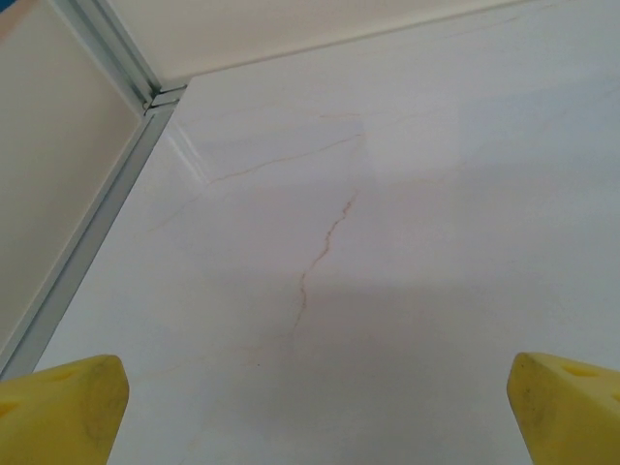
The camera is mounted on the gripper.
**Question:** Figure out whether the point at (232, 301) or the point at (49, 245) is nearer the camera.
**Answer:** The point at (232, 301) sits closer.

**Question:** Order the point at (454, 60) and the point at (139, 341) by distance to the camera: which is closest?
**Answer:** The point at (139, 341) is the nearer one.

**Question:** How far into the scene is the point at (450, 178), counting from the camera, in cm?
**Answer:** Estimated at 24.7cm.

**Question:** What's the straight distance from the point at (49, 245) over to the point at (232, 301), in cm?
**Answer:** That's roughly 25.9cm.

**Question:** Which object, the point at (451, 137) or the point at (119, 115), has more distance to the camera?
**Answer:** The point at (119, 115) sits farther back.

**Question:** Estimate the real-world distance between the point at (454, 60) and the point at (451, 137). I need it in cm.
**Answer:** It comes to 9.9cm.

